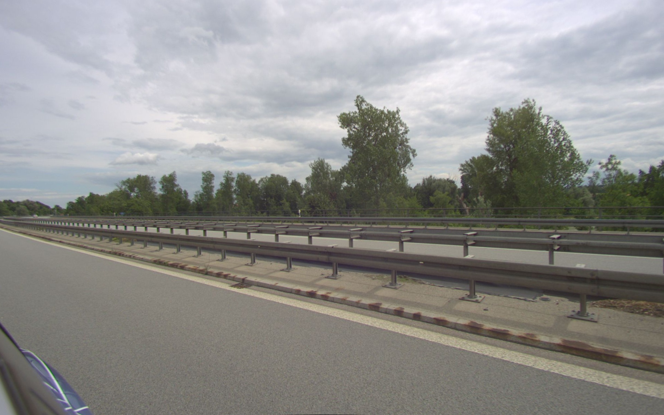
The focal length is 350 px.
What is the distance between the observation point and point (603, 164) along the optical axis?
45.9 m

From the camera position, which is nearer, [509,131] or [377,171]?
[377,171]

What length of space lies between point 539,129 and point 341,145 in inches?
1156

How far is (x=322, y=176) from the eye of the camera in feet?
190

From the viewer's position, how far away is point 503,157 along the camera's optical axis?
2291 inches

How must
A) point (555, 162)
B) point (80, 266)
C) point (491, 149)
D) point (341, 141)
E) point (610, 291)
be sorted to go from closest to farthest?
point (610, 291) < point (80, 266) < point (555, 162) < point (341, 141) < point (491, 149)

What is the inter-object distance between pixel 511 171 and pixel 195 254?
59607mm

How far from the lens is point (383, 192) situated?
52.8m

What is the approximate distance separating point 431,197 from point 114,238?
71.9 metres

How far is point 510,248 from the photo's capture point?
6.20 meters

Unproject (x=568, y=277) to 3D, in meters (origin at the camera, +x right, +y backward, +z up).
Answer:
(2.82, -4.04, -0.80)

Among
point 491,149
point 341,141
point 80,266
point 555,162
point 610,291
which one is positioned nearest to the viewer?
point 610,291

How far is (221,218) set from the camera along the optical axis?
35319 millimetres

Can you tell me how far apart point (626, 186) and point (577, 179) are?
20.9 ft

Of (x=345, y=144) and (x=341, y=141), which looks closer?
(x=341, y=141)

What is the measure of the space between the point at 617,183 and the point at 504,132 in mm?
16960

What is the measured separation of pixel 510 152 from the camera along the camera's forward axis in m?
57.0

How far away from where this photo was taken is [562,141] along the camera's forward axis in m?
43.0

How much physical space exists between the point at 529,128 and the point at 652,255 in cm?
5886

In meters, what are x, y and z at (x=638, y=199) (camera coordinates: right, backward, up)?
(40.82, -45.19, 0.91)

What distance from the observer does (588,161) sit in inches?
1779

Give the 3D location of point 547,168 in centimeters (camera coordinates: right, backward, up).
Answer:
(3116, -4866, 523)

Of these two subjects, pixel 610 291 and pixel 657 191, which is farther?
pixel 657 191
